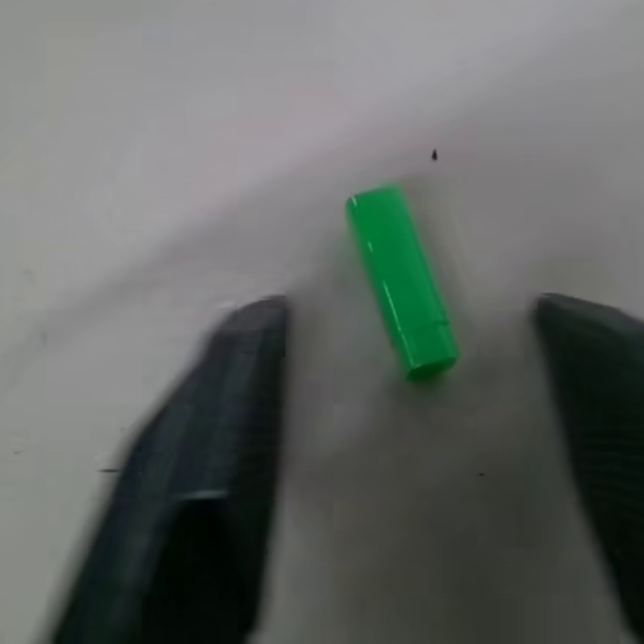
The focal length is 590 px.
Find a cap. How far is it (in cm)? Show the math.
Location: (399, 280)
Endpoints: (370, 190), (435, 373)
Span in the image = sqrt((435 - 370)^2 + (373 - 190)^2) = 194 px
Physical span: about 3.4 cm
Distance = focal length * physical span / span in the image = 590 * 3.4 / 194 = 10.3 cm
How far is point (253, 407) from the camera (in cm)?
6.9
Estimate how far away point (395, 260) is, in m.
0.10
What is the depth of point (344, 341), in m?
0.11
